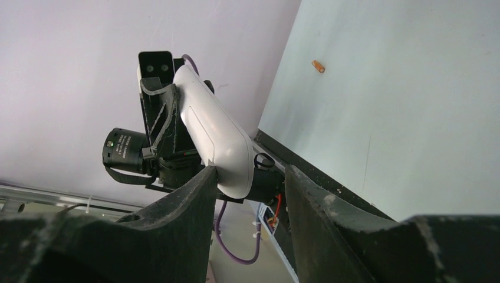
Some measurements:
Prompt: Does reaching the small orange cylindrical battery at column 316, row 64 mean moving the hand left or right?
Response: Right, I think.

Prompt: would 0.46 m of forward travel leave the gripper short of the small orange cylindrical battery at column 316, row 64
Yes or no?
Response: No.

